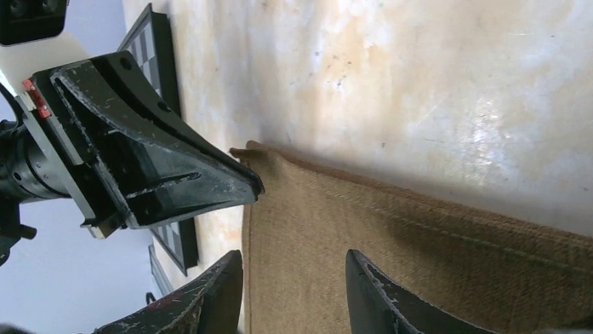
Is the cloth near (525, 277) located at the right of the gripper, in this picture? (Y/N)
Y
